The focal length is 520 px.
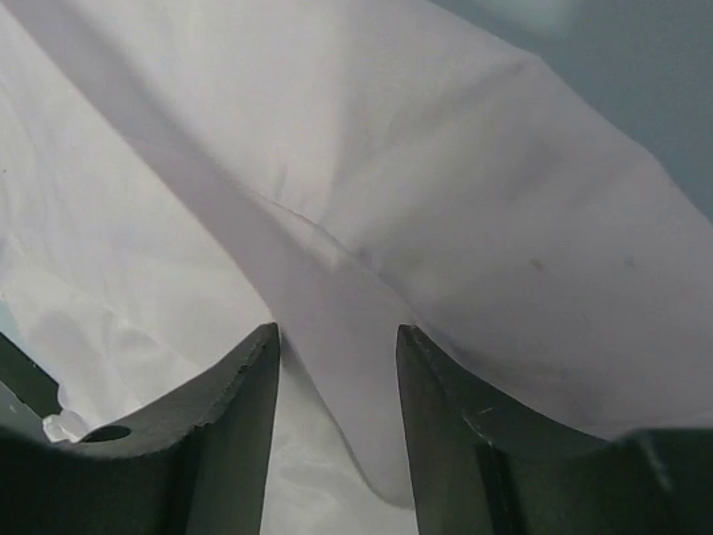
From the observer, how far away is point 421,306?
0.483 ft

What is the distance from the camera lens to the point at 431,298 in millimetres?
143

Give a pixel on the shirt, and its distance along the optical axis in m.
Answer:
[349,215], 0.146 m

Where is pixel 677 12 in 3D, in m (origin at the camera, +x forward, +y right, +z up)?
(0.092, 0.056, 0.045)

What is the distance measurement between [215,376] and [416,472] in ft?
0.162

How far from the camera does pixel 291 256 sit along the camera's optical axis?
6.72 inches

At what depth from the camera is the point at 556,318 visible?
0.122m

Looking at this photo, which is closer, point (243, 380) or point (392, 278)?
point (243, 380)

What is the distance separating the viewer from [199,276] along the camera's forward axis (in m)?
0.209

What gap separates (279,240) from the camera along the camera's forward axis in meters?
0.170

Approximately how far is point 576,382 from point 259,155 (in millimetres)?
106

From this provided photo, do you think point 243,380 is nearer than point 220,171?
Yes

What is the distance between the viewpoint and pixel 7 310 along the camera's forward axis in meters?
0.419

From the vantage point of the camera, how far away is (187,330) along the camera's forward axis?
235mm

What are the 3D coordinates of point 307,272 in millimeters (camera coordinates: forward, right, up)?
(170, -16, -2)

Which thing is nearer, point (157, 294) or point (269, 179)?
point (269, 179)

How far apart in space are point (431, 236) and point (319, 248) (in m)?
0.042

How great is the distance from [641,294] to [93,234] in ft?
0.743
